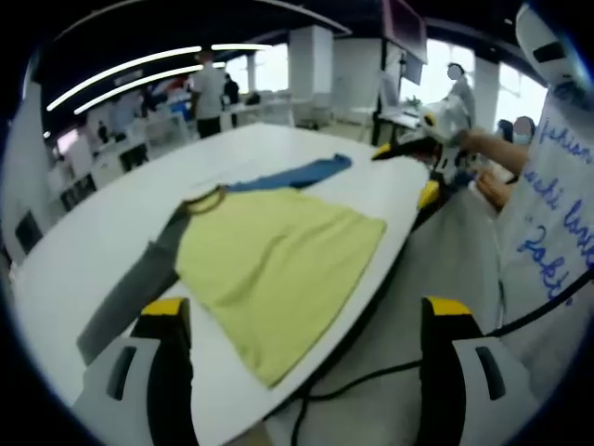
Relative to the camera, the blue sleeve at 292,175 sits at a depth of 58.7cm.
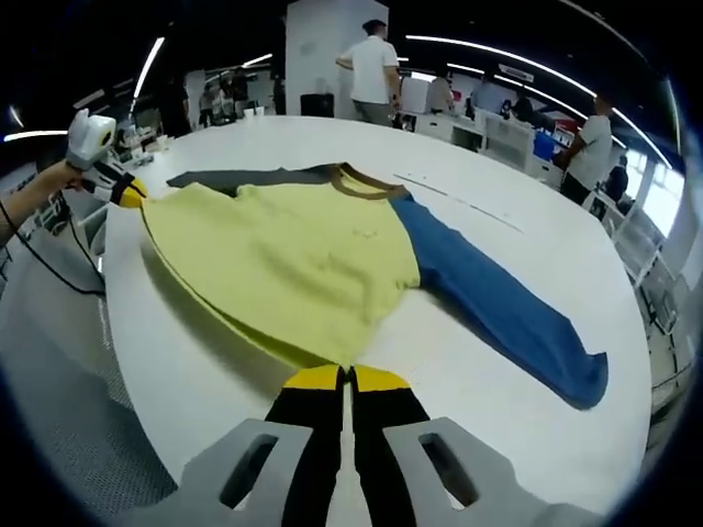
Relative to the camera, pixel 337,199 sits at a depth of 36.6cm.
